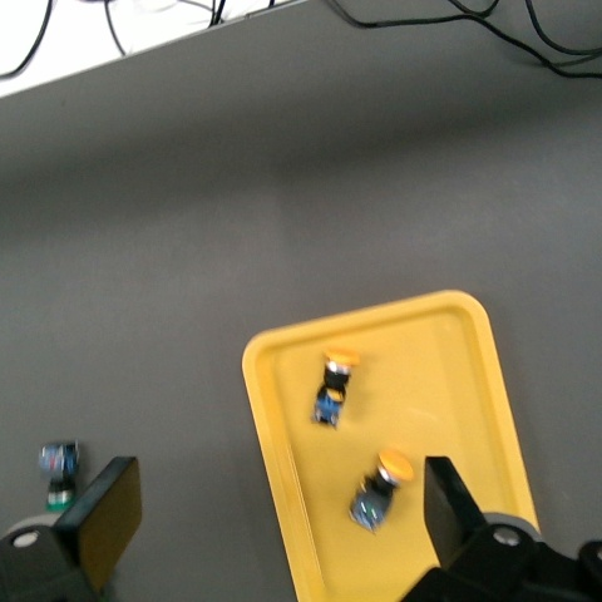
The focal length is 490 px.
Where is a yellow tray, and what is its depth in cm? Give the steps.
Pixel: (428, 395)
Opposite edges: (270, 480), (512, 422)
Size in the image = √((512 − 270)² + (480 − 422)²) = 249 px
Real size ≈ 26.2 cm
Distance = focal length × real size ÷ size in the image = 490 × 26.2 ÷ 249 = 51.6 cm
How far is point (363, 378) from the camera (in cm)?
53.8
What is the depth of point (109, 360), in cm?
60.6
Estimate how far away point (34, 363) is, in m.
0.629
